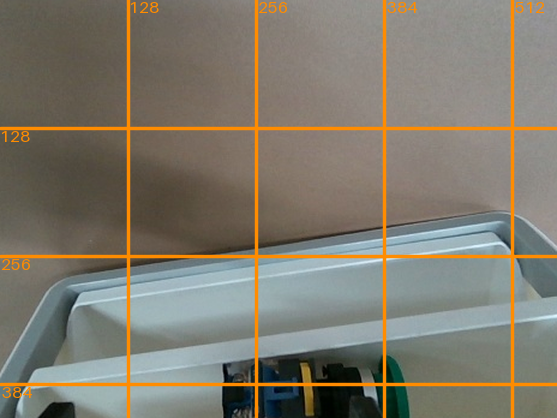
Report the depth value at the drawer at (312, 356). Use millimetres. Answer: 204
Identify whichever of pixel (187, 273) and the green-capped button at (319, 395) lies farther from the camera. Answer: pixel (187, 273)
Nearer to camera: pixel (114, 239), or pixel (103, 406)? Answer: pixel (103, 406)
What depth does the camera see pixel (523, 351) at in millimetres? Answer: 208
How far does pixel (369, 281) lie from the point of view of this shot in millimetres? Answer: 264
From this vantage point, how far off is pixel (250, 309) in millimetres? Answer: 270
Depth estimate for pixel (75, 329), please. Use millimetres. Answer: 262
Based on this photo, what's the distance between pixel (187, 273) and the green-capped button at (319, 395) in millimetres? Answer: 113
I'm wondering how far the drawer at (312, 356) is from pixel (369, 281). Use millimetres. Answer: 74
